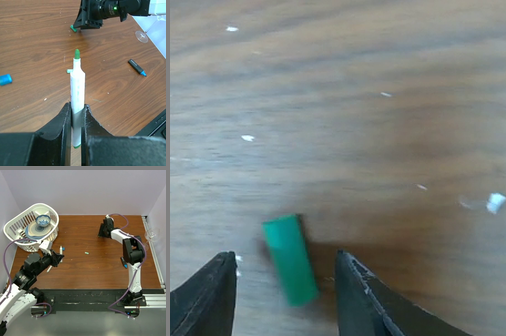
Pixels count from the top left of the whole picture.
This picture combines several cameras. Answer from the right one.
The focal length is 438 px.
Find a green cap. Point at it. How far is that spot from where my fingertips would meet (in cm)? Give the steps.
Where the fingertips would meet: pixel (283, 261), depth: about 14.9 cm
Green cap: pixel (290, 259), depth: about 15.4 cm
Forward = object depth - fingertip depth = 15.4 - 14.9 = 0.5 cm
Right of the fingertips: about 0.2 cm
Down from the fingertips: about 0.0 cm
Straight-line distance = sqrt(forward^2 + right^2 + down^2) = sqrt(0.5^2 + 0.2^2 + 0.0^2) = 0.5 cm
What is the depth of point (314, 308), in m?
0.159
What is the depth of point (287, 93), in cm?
15.0
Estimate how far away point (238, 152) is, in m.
0.158
